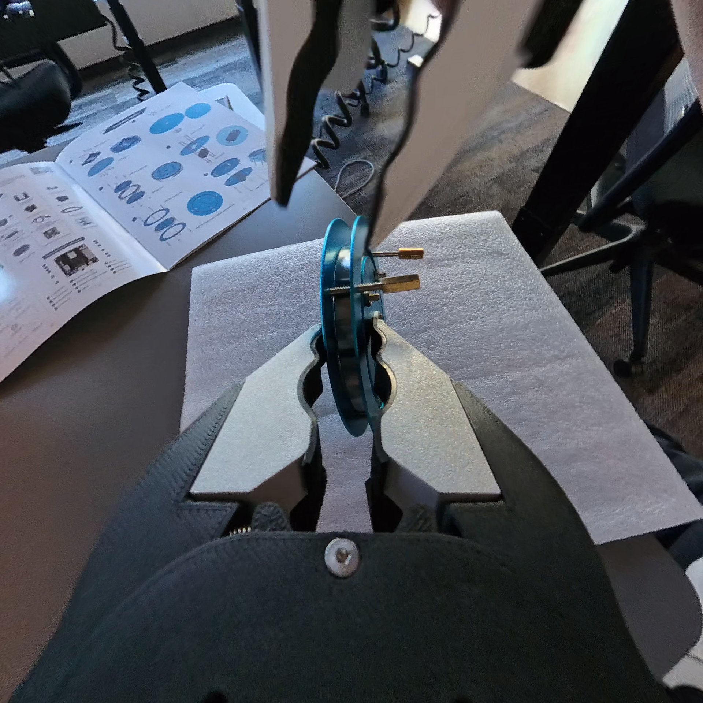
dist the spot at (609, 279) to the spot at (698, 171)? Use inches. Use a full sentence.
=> A string stretched from the spot at (609, 279) to the spot at (698, 171) would measure 19.4 inches.
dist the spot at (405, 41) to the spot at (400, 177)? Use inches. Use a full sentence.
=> A string stretched from the spot at (405, 41) to the spot at (400, 177) would measure 110.4 inches.
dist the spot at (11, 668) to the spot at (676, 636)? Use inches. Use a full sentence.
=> A string stretched from the spot at (11, 668) to the spot at (676, 636) would measure 14.1 inches.
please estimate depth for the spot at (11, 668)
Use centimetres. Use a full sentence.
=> In this image, the depth of the spot at (11, 668) is roughly 16.6 centimetres.
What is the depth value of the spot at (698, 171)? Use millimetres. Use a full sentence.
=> Seen from the camera, the spot at (698, 171) lies at a depth of 632 millimetres.
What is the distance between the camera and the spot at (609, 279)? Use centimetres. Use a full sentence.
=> The range from the camera to the spot at (609, 279) is 106.8 centimetres.
